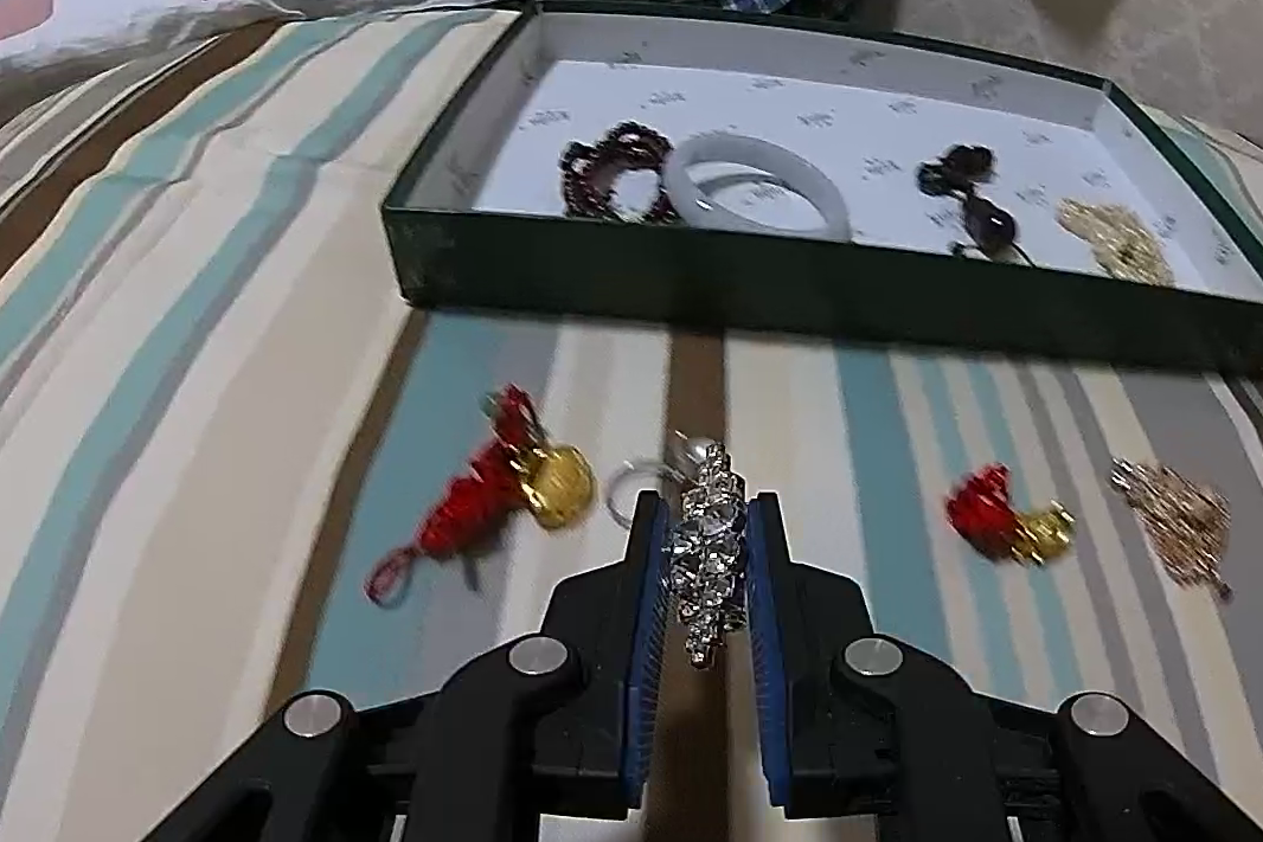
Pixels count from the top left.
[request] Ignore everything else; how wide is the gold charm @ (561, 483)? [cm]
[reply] ~1.7 centimeters
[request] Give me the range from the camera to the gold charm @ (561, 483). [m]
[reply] ~0.168 meters
